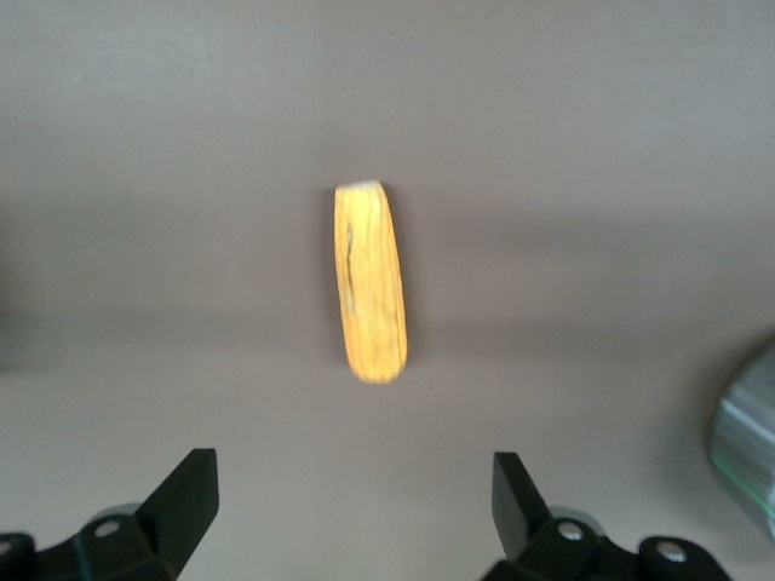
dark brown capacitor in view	No.
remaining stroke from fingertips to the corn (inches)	7.5
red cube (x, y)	Not in frame.
